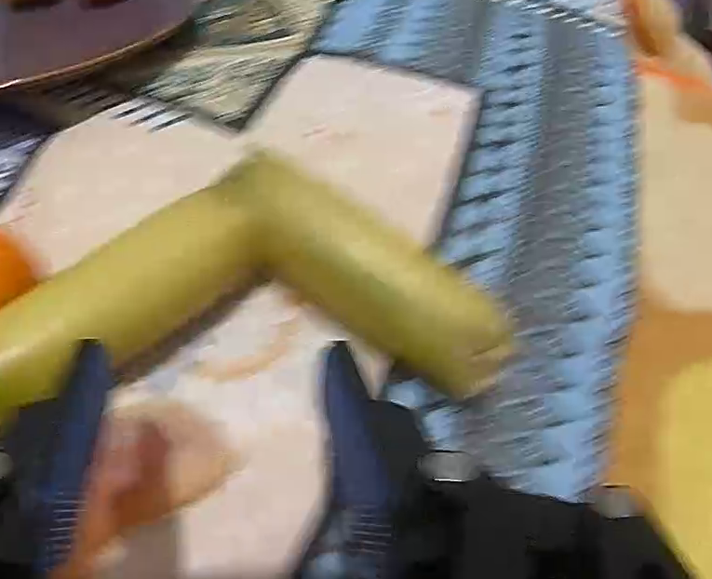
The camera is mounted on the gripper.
farther from camera: point (663, 444) or point (442, 90)? Point (442, 90), by depth.
farther from camera: point (613, 233) or point (489, 373)? Point (613, 233), by depth.
farther from camera: point (591, 22) or point (599, 262)? Point (591, 22), by depth.
Point (691, 336) is less than 36cm from camera, true? Yes
So how far is point (599, 262) from point (691, 336)? Approximately 5.4cm.
